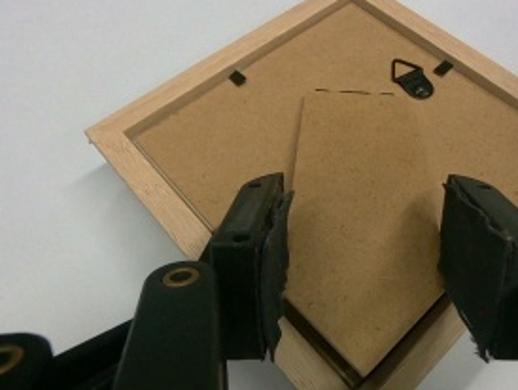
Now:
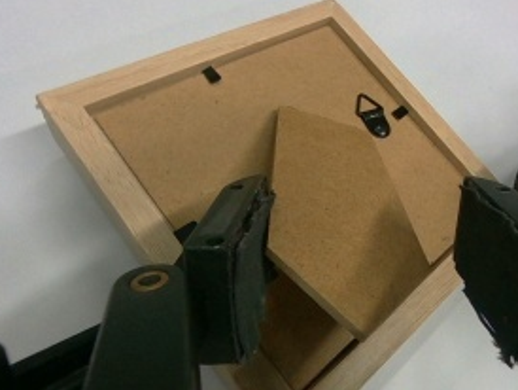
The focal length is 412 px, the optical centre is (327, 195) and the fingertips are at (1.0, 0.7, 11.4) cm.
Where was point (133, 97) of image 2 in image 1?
[167, 115]
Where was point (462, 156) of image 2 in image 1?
out of view
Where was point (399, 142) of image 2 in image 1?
[446, 99]
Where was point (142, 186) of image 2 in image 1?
[178, 192]
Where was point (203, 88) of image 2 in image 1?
[230, 91]
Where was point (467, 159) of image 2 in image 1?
out of view
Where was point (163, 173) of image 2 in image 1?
[199, 177]
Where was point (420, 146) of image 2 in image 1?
[473, 98]
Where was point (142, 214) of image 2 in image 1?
[180, 219]
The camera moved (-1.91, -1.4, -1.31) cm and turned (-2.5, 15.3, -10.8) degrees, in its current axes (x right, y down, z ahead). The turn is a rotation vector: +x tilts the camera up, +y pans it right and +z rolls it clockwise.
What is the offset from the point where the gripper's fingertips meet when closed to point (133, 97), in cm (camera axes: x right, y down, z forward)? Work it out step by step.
Same point in image 1: (167, 115)
Lens distortion: small
Without the rotation = (167, 115) rotated by (2.5, -15.3, 10.8) degrees = (44, 37)
Shift in x = 44 - 133 = -89 px
Pixels from centre = 44 - 327 = -283 px
Depth = (focal length * move right - pixels from centre * move ahead) / shift = (412 * (-1.91) - (-283) * (-1.31)) / (-89) = (-786.92 - 370.73) / (-89) = -1157.65 / (-89) = 13.0 cm
Right of the camera = (x - centre x) * depth / focal length = (133 - 327) * 13.0 / 412 = -6.1 cm
Down from the camera = (y - centre y) * depth / focal length = (97 - 195) * 13.0 / 412 = -3.1 cm
From the fingertips = (right, down, depth) - fingertips = (-6.1, -3.1, 13.0) - (1.0, 0.7, 11.4) = (-7.1, -3.8, 1.6) cm
Between the fingers? no
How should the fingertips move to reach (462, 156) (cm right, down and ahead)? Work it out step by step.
Same point in image 1: out of view, so can't triangulate
Depth ~ 16.1 cm
Right of the camera = (x - centre x) * depth / focal length = (462 - 327) * 16.1 / 412 = 5.3 cm
Down from the camera = (y - centre y) * depth / focal length = (156 - 195) * 16.1 / 412 = -1.5 cm
From the fingertips = (right, down, depth) - fingertips = (5.3, -1.5, 16.1) - (1.0, 0.7, 11.4) = (4.3, -2.2, 4.7) cm
Between the fingers? no
